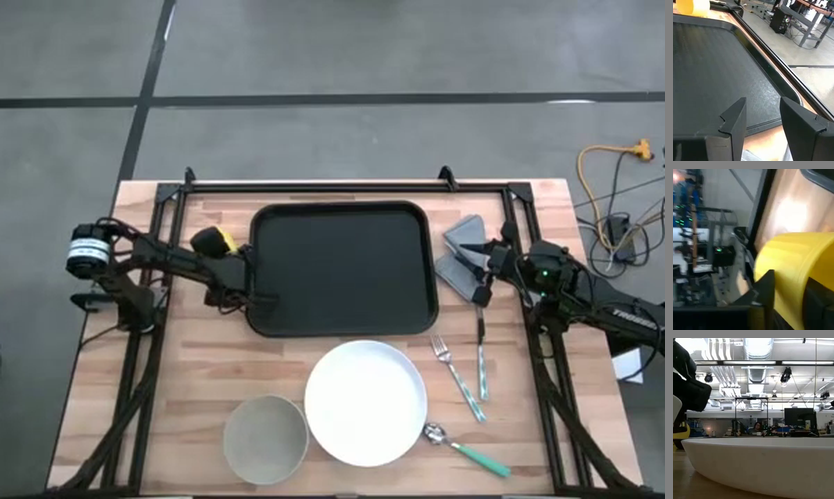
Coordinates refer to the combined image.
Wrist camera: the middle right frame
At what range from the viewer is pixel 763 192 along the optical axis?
0.267m

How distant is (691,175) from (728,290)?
377.4 centimetres

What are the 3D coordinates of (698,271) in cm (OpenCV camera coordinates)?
(-139.1, 55.6, 388.3)

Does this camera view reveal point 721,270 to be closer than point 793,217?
No

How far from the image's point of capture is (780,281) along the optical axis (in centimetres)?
9.1

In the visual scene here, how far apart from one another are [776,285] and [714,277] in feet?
14.550

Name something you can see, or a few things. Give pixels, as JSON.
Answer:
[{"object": "yellow cup", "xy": [819, 272]}]

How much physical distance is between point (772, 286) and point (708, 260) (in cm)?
333.0

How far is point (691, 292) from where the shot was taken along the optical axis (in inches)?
164.70

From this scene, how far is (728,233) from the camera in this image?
3281mm

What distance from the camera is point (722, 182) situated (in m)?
3.855

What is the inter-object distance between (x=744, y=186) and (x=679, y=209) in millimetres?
1504

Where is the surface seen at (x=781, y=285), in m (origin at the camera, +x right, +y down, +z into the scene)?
(0.018, 0.023, 0.090)

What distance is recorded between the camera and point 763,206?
28.6cm

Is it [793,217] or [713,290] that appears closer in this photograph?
[793,217]

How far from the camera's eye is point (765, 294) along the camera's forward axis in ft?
0.224

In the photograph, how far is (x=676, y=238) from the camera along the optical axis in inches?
160.58

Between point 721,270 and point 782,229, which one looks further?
point 721,270
